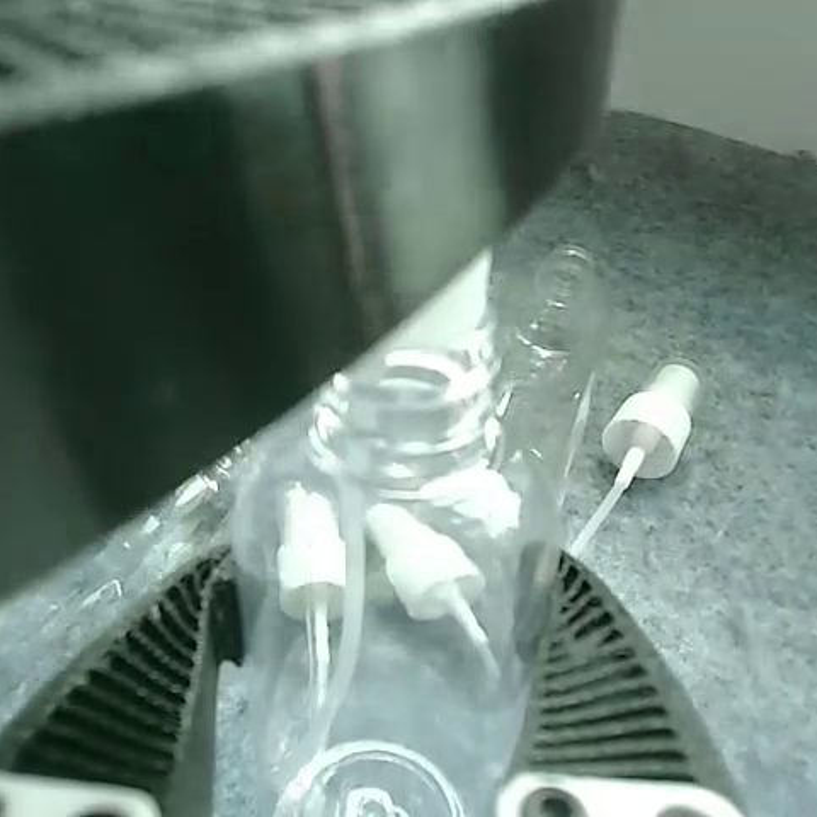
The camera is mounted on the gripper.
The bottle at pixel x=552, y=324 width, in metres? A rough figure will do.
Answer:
Close to 0.03 metres.
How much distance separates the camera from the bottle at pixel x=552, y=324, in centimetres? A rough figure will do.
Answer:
I'd estimate 29 centimetres.
